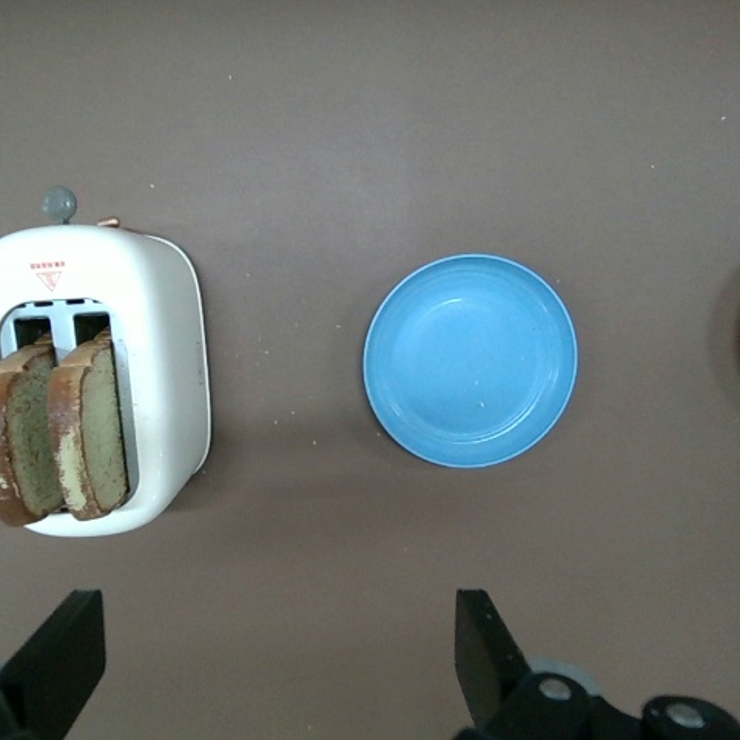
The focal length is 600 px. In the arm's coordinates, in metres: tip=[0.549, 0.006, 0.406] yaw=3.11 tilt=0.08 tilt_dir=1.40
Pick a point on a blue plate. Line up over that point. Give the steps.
Blue plate: pixel (470, 361)
Spot straight below the gripper: (313, 369)
Offset right in the image: about 0.149 m
Offset up in the image: about 0.006 m
Image right, in the arm's axes = (cos(yaw), sin(yaw)) = (cos(3.11), sin(3.11)) = (-1.000, 0.032)
Image up, in the arm's axes = (-sin(yaw), cos(yaw)) = (-0.032, -1.000)
Move = offset right * image right + offset up * image up = 0.149 * (-1.000, 0.032) + 0.006 * (-0.032, -1.000) = (-0.149, -0.001) m
New position = tip + move = (0.549, 0.006) + (-0.149, -0.001) = (0.400, 0.005) m
Length of the move = sqrt((-0.149)^2 + (-0.001)^2) = 0.149 m
Lined up to begin with (within 0.02 m)? 0.149 >= 0.02, so no
